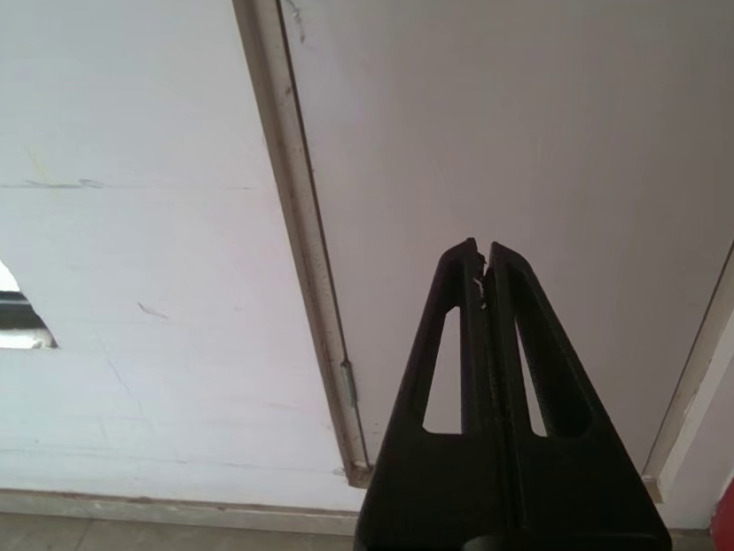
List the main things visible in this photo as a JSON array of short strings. ["black gripper", "white wall", "pale door-like panel", "brownish frame", "hinge", "skirting strip", "floor", "opening in the wall", "red object at the edge"]
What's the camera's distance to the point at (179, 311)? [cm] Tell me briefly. Somewhere near 81.3 centimetres.
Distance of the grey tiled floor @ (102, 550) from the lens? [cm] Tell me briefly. 119.1 centimetres from the camera.
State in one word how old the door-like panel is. Unknown
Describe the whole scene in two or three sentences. A black gripper with slotted fingers points towards a plain, pale door-like panel set in a brownish frame. To the left is a white wall with scuff marks and an opening at the edge of the view. A strip of floor runs along the bottom, and part of a red object shows at the lower right.
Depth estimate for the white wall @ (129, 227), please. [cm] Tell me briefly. Around 73.0 centimetres.
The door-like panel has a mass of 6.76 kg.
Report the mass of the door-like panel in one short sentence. The door-like panel has a mass of 6.76 kg.
